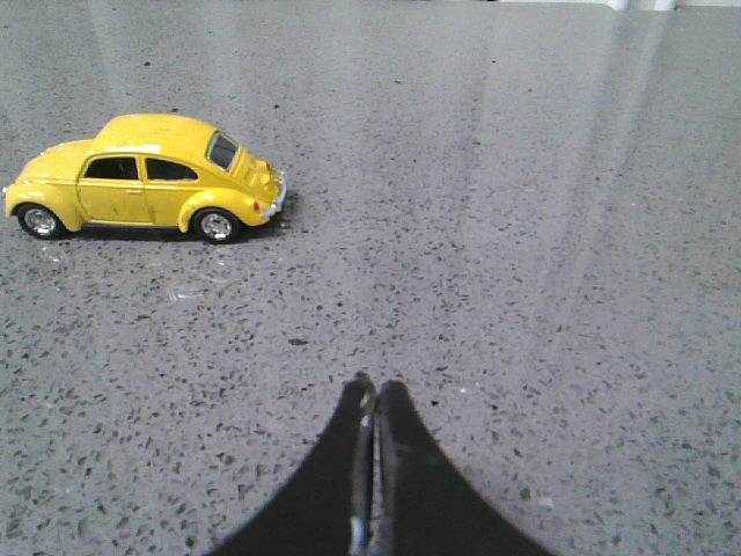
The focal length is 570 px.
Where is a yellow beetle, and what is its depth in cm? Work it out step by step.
Position in the image: (170, 170)
Edges: (144, 226), (147, 114)
Apparent size = √((147 - 144)² + (226 - 114)²) = 112 px
Real size ≈ 4.6 cm
Depth = focal length × real size / apparent size = 570 × 4.6 / 112 = 23.4 cm
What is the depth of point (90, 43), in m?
0.429
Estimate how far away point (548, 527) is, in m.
0.140
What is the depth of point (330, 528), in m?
0.066
